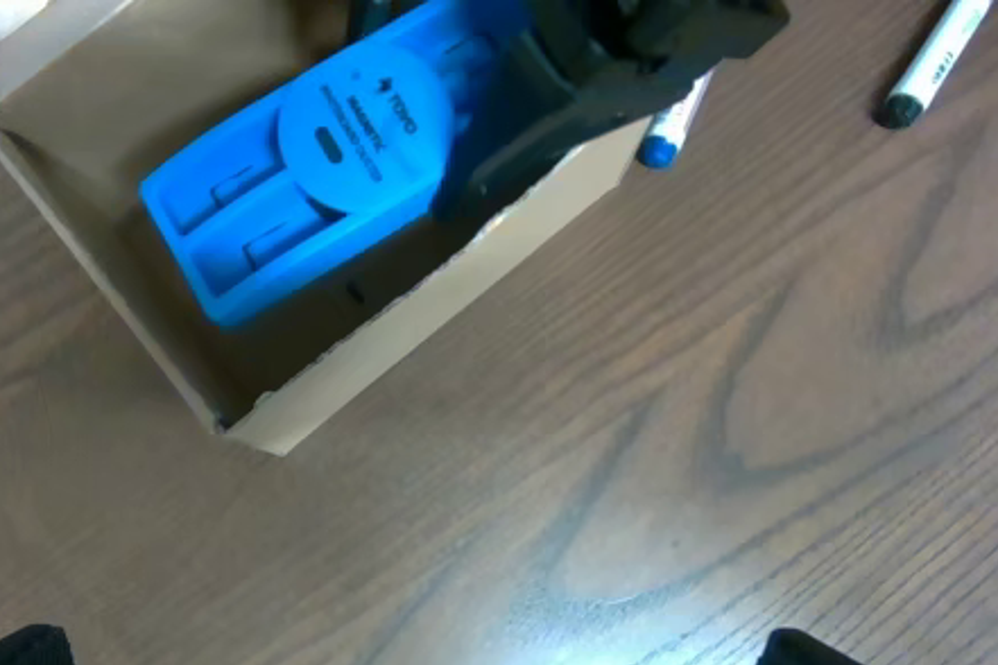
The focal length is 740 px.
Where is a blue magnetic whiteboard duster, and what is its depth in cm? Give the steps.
Pixel: (306, 179)
Edge pixels: (309, 70), (404, 226)
Apparent span = √((404 − 309)² + (226 − 70)²) = 183 px
Physical span ≈ 5.5 cm
Distance = focal length × physical span ÷ apparent span = 740 × 5.5 ÷ 183 = 22.2 cm
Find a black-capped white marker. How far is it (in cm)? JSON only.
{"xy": [922, 82], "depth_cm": 31.1}
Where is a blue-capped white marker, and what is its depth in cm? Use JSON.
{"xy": [664, 143], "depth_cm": 31.5}
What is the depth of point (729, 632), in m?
0.301
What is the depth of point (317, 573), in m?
0.314
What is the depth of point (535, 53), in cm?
16.5
